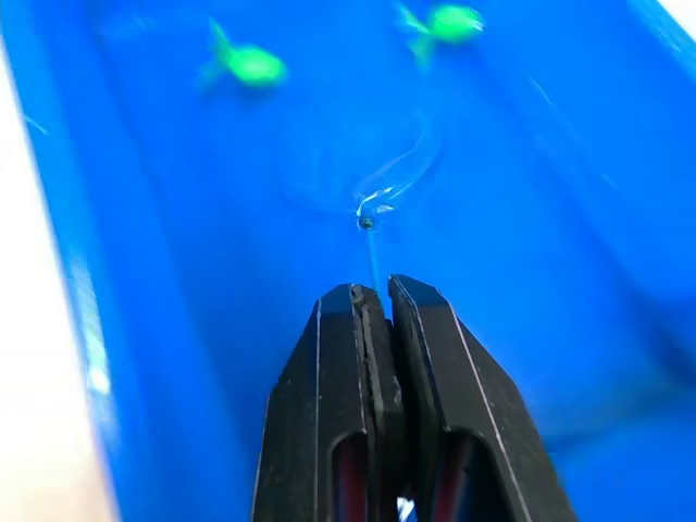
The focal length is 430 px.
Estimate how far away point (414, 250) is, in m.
0.154
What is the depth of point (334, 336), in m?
0.068
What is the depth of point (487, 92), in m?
0.181
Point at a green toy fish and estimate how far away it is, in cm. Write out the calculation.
Pixel: (259, 70)
Endpoints: (214, 54), (284, 66)
Span in the image = sqrt((284 - 214)**2 + (66 - 54)**2) = 71 px
Real span ~ 2.9 cm
Distance = focal length * real span / span in the image = 430 * 2.9 / 71 = 17.6 cm
